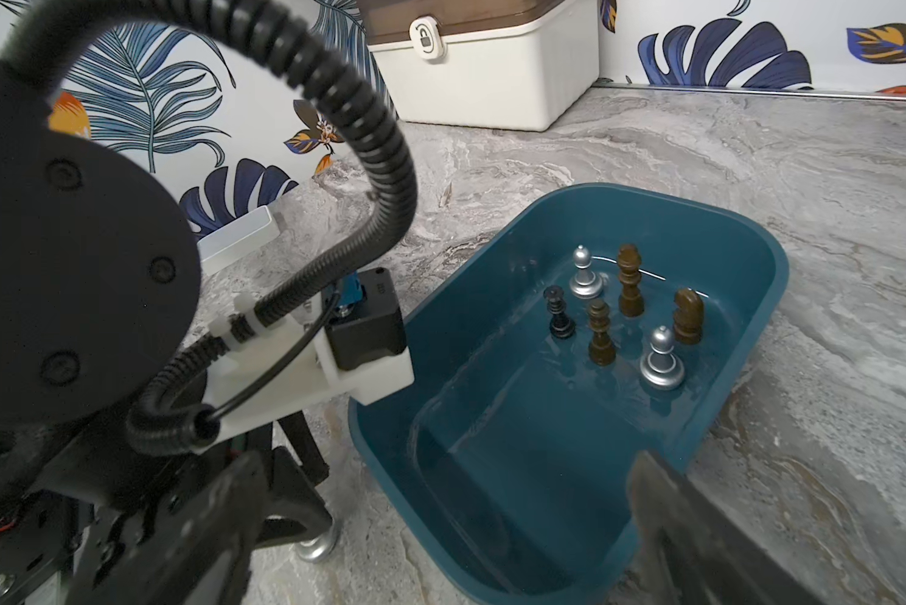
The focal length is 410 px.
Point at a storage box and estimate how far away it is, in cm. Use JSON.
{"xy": [479, 13], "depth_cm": 49.9}
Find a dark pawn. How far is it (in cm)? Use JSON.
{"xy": [556, 304], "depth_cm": 28.4}
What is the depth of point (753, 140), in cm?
41.1
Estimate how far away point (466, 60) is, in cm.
54.9
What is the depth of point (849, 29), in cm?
41.7
